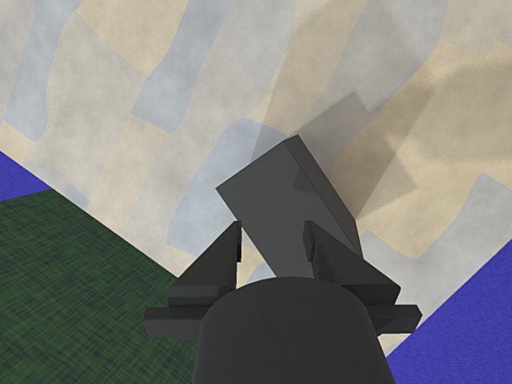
Operator: I need to line up with the point at (496, 24). How far sideways, in centimeters? Spell it out.
Robot: Right eighteen centimetres
Operator: How far in front of the end effector tip, along its axis, is the box at (286, 205), in centimeters? Spell it out.
Robot: Four centimetres
Operator: What's the along-axis gap between the gripper tips and the point at (496, 24), in centimeters? Spell it out.
Robot: Thirteen centimetres
Operator: How far should the end effector advance along its axis to be level with the point at (287, 160), in centimeters? Spell it out.
Robot: Five centimetres
Operator: gripper to the box at (286, 205): go left or go right?
Robot: Right
Operator: how much do we shift the wrist sideways to center the fingers on the point at (12, 95)
[centimeters] Spell it out.
Robot: Left thirty-one centimetres
Operator: Report the depth value at the point at (12, 95). [centimeters] Spell it out.
Robot: Thirty-six centimetres
Operator: Is my end effector aligned on the point at (287, 160) inside 4 centimetres? Answer yes or no.
Robot: Yes
